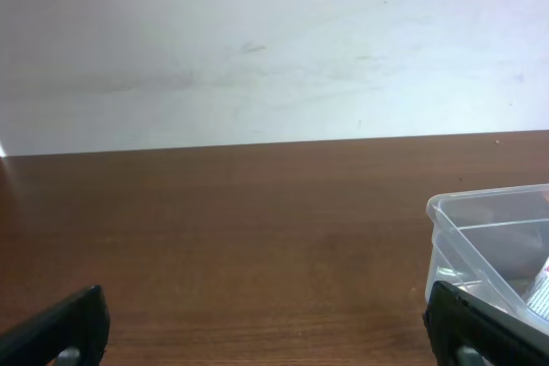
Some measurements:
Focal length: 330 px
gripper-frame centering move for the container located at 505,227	21.0 cm right, then 9.1 cm down
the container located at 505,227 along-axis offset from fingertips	17.5 cm
